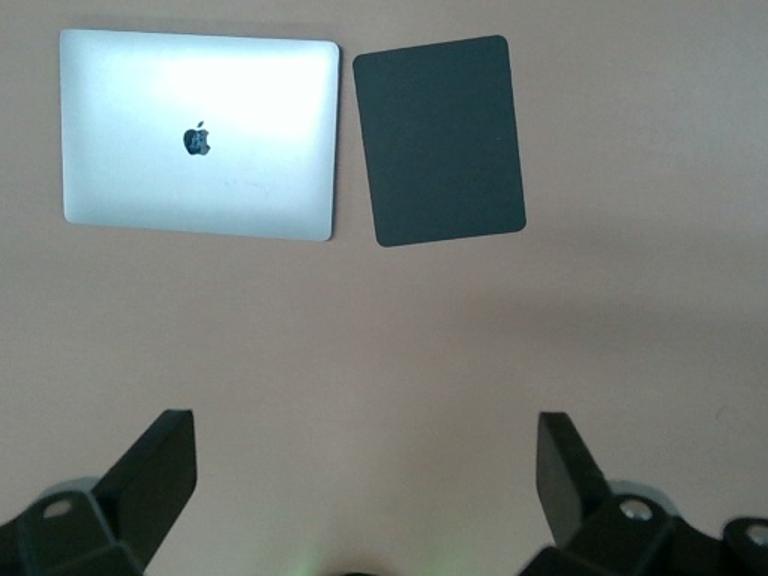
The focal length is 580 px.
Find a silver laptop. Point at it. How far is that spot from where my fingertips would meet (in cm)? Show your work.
Where the fingertips would meet: at (365, 442), depth ≈ 16.4 cm
Silver laptop: at (206, 134), depth ≈ 62.8 cm
Ahead = object depth − fingertip depth = 62.8 − 16.4 = 46.4 cm
Right of the fingertips ≈ -20.2 cm
Down from the fingertips ≈ -15.8 cm
Total distance = √(ahead² + right² + down²) = √(46.4² + (-20.2)² + (-15.8)²) = 53.0 cm
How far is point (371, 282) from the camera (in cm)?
65.1
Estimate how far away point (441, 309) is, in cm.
65.2
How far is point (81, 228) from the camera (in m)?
0.659
